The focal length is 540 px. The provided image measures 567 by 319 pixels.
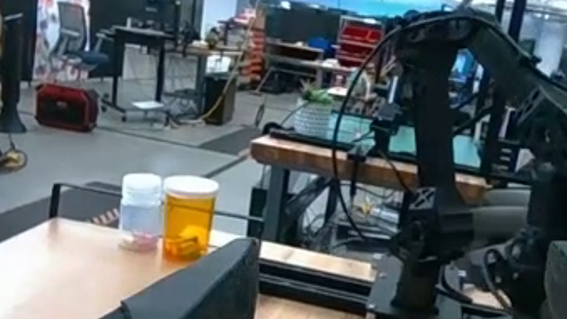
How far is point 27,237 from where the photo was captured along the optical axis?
20.56 inches

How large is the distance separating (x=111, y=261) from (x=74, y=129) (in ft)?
17.288

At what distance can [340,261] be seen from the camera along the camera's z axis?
0.892m

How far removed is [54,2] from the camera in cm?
546.6

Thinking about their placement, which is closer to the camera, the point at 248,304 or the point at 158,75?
the point at 248,304

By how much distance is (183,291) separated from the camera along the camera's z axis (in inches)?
3.27

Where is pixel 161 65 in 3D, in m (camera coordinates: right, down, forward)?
(-1.244, -0.974, 5.928)

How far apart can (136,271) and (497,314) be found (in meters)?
0.501

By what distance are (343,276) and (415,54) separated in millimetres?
350

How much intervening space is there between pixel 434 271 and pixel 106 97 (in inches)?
222.96

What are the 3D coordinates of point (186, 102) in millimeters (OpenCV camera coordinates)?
(-1010, -605, 6039)

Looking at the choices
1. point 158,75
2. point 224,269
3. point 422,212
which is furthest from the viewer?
point 158,75

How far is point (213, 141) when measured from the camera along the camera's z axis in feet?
17.677

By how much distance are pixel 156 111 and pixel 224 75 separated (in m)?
0.812

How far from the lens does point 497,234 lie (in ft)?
2.191

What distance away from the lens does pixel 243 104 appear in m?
5.905

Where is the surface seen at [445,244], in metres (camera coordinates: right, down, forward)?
(0.213, 0.112, 0.685)

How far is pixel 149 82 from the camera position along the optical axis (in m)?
6.077

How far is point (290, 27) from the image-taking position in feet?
18.251

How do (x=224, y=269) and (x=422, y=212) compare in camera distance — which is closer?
(x=224, y=269)

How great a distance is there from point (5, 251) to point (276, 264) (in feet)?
1.375

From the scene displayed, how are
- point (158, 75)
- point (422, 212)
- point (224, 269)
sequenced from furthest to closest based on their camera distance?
point (158, 75), point (422, 212), point (224, 269)
